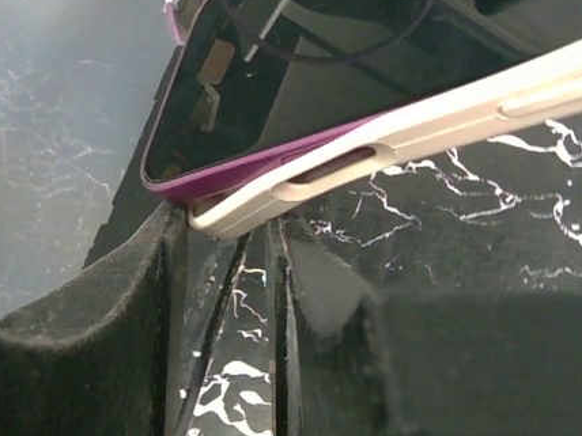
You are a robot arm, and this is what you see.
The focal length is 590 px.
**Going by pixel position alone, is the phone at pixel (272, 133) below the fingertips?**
no

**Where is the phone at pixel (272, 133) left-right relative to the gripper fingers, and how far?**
right by 0.010 m

